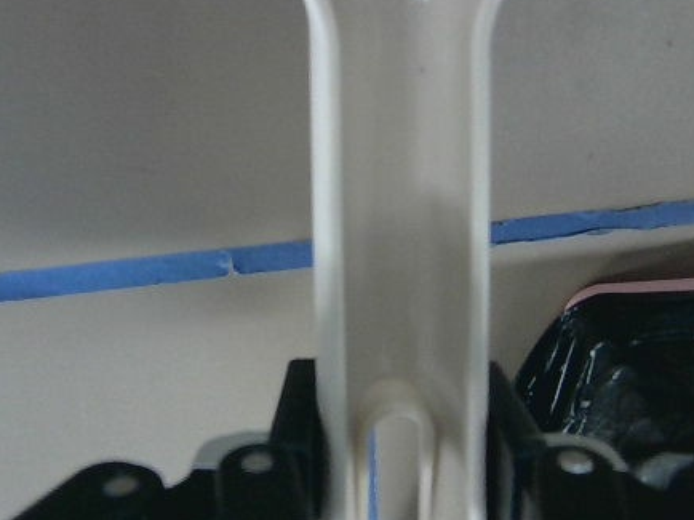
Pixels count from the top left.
Q: Which has the larger depth value, the spot at 424,92 or the spot at 152,263?
1. the spot at 152,263
2. the spot at 424,92
A: 1
Q: What's the distance from my viewpoint to the spot at 366,452?
1. 5.5 in
2. 11.5 in
A: 1
Q: If you measured from the camera, would the spot at 83,514 or the spot at 178,264 be closer?
1. the spot at 178,264
2. the spot at 83,514
A: 2
Q: Can you tell how far the spot at 410,280 is from the camera?
1. 5.6 in
2. 9.0 in
A: 1
